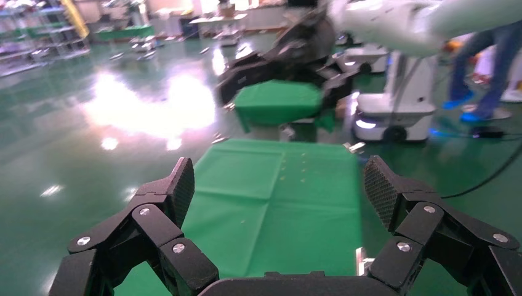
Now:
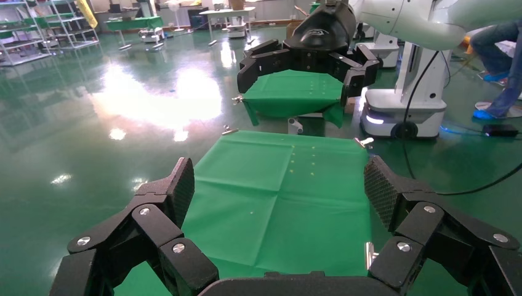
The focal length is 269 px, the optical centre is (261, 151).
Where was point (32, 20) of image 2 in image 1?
[20, 31]
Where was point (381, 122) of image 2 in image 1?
[372, 126]
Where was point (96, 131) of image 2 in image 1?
[88, 141]
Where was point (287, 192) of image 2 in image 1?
[278, 200]
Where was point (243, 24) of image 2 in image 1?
[234, 32]
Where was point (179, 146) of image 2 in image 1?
[171, 155]
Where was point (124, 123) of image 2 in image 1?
[116, 132]
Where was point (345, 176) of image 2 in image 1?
[335, 182]
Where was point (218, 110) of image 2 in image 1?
[211, 118]
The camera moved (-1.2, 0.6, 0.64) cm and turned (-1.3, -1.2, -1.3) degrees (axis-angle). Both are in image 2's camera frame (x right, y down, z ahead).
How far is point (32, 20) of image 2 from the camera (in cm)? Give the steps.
Match in image 1: (20, 31)
Lens distortion: small
Corrected for the turn = (20, 31) rotated by (1.3, 1.2, 1.3) degrees = (30, 21)
Disparity in x = 30 − 32 = -2 px, too small to triangulate
Depth by eye ≈ 530.9 cm
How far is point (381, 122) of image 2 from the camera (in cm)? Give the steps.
Match in image 1: (372, 126)
Lens distortion: small
Corrected for the turn = (372, 126) rotated by (1.3, 1.2, 1.3) degrees = (380, 122)
Disparity in x = 380 − 381 = -1 px, too small to triangulate
Depth by eye ≈ 208.2 cm
